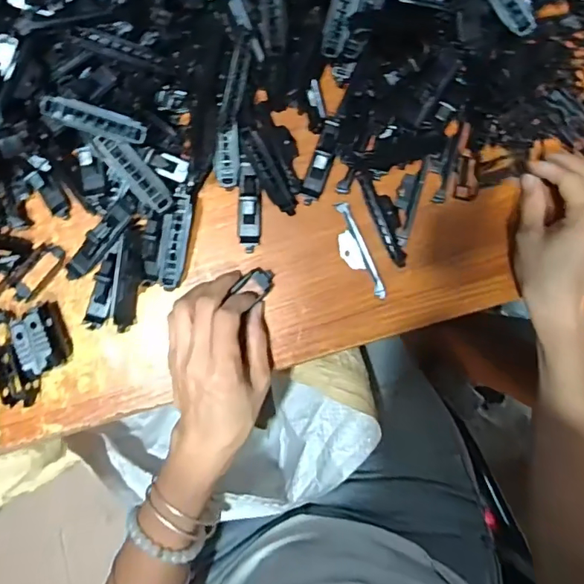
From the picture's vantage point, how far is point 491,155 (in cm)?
39.3

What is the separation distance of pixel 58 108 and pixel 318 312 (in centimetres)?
25.2

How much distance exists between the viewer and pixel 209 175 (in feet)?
1.307

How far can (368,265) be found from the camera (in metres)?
0.387

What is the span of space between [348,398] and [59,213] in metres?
0.295

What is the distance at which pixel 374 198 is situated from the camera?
391 millimetres

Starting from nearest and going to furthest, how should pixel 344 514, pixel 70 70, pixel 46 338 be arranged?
pixel 70 70
pixel 46 338
pixel 344 514

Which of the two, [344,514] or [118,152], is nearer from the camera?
[118,152]

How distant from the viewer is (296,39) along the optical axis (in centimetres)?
36.0

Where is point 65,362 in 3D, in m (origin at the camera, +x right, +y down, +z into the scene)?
(-0.179, 0.049, 0.400)

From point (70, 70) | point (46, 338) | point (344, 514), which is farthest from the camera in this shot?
point (344, 514)

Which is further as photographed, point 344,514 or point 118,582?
point 344,514

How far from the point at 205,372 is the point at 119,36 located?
25.1cm

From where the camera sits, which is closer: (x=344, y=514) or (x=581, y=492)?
(x=581, y=492)

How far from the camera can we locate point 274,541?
45.6 centimetres

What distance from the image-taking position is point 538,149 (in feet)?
1.306

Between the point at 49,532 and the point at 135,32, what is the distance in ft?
3.093

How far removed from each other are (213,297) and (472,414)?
0.624 metres

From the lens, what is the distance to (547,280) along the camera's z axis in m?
0.361

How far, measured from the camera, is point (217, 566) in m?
0.488

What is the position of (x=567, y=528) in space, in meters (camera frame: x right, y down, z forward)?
(0.197, 0.161, 0.398)

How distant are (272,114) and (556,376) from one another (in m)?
0.300

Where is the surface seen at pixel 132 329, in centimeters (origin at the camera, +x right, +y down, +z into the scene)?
(-12.8, 2.4, 40.3)
